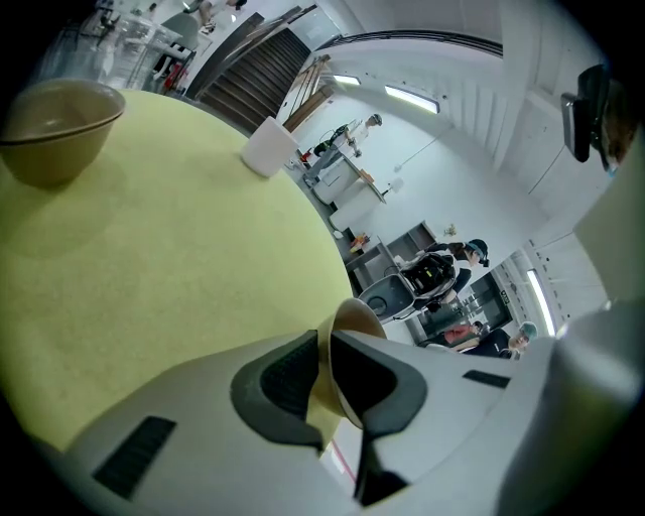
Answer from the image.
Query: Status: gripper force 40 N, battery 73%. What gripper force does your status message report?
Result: 40 N
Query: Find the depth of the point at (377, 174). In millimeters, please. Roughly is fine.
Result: Approximately 2193mm.
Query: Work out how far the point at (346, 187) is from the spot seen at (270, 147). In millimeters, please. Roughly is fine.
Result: The distance is about 2257mm.
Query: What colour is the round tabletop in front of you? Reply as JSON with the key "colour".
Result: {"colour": "yellow"}
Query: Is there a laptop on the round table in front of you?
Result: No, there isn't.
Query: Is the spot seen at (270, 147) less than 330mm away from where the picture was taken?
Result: Yes
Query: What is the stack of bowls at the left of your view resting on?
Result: The round table
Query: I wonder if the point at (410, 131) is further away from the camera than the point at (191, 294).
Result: Yes
